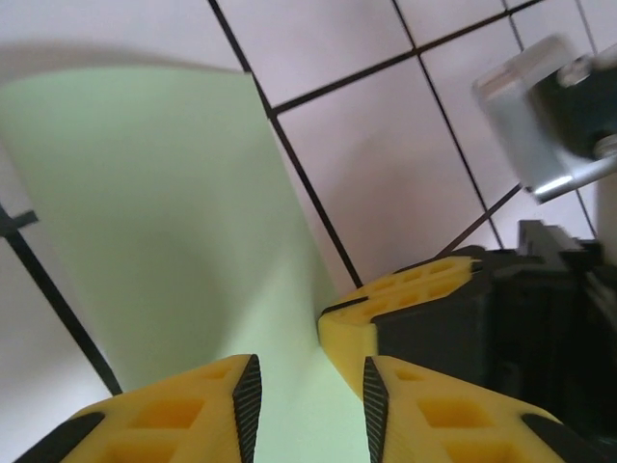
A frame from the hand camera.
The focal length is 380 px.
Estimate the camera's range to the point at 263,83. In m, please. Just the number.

0.158

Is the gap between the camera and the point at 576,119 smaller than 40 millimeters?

No

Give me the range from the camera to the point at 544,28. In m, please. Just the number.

0.271

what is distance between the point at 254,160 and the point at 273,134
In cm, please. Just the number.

1.5

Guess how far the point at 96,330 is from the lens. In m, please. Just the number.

0.121

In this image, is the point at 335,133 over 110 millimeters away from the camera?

Yes

